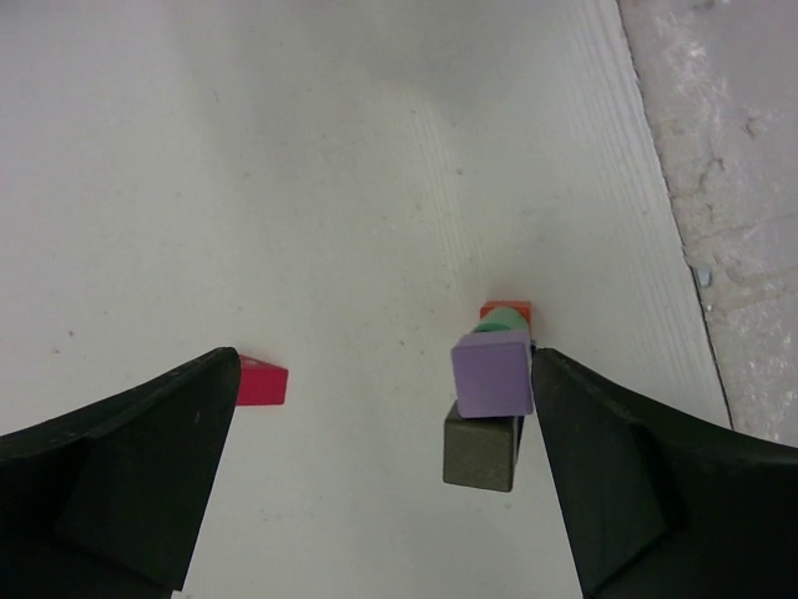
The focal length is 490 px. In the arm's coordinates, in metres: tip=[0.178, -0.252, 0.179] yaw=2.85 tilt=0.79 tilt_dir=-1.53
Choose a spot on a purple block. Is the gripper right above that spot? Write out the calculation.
Purple block: pixel (491, 362)
Going straight down, the gripper lands at: (478, 312)
Error right in the picture ~ 0.027 m
Error up in the picture ~ -0.002 m
Picture right, in the arm's axes = (cos(yaw), sin(yaw)) = (cos(2.85), sin(2.85)) = (-0.958, 0.287)
Picture up, in the arm's axes = (-sin(yaw), cos(yaw)) = (-0.287, -0.958)
Move = error right * picture right + error up * picture up = 0.027 * (-0.958, 0.287) + (-0.002) * (-0.287, -0.958) = (-0.025, 0.010) m
Target = tip + move = (0.178, -0.252) + (-0.025, 0.010) = (0.153, -0.242) m
Length of the move = sqrt((-0.025)**2 + 0.010**2) = 0.027 m
Lined up (within 0.02 m)? 0.027 >= 0.02, so no
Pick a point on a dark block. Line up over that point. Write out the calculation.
Dark block: pixel (480, 446)
Going straight down, the gripper lands at: (478, 312)
Error right in the picture ~ 0.024 m
Error up in the picture ~ -0.037 m
Picture right, in the arm's axes = (cos(yaw), sin(yaw)) = (cos(2.85), sin(2.85)) = (-0.958, 0.287)
Picture up, in the arm's axes = (-sin(yaw), cos(yaw)) = (-0.287, -0.958)
Move = error right * picture right + error up * picture up = 0.024 * (-0.958, 0.287) + (-0.037) * (-0.287, -0.958) = (-0.012, 0.042) m
Target = tip + move = (0.178, -0.252) + (-0.012, 0.042) = (0.166, -0.210) m
Length of the move = sqrt((-0.012)**2 + 0.042**2) = 0.044 m
Lined up already (within 0.02 m)? 0.044 >= 0.02, so no
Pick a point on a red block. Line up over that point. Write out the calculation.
Red block: pixel (264, 381)
Going straight down, the gripper lands at: (478, 312)
Error right in the picture ~ -0.157 m
Error up in the picture ~ -0.057 m
Picture right, in the arm's axes = (cos(yaw), sin(yaw)) = (cos(2.85), sin(2.85)) = (-0.958, 0.287)
Picture up, in the arm's axes = (-sin(yaw), cos(yaw)) = (-0.287, -0.958)
Move = error right * picture right + error up * picture up = -0.157 * (-0.958, 0.287) + (-0.057) * (-0.287, -0.958) = (0.167, 0.010) m
Target = tip + move = (0.178, -0.252) + (0.167, 0.010) = (0.345, -0.242) m
Length of the move = sqrt(0.167**2 + 0.010**2) = 0.167 m
Lined up already (within 0.02 m)? 0.167 >= 0.02, so no
